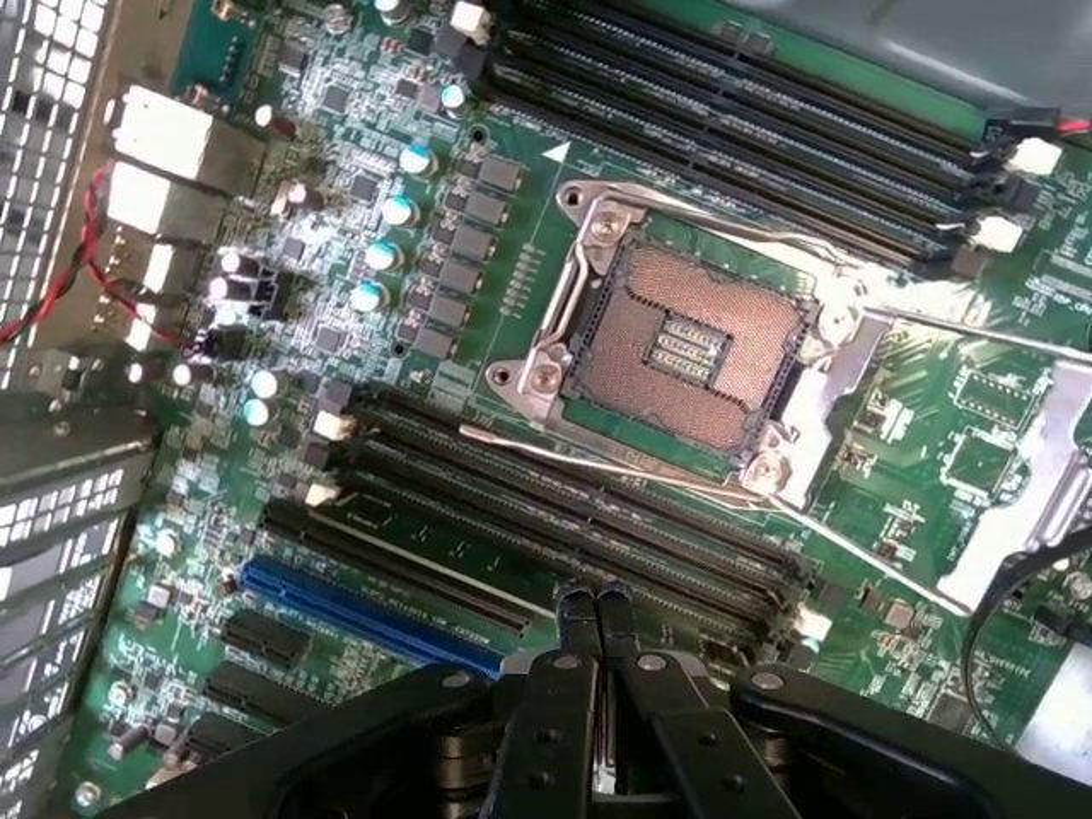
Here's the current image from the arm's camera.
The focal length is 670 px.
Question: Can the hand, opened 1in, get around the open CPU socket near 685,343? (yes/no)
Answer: no

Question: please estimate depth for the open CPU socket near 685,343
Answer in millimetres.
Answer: 195

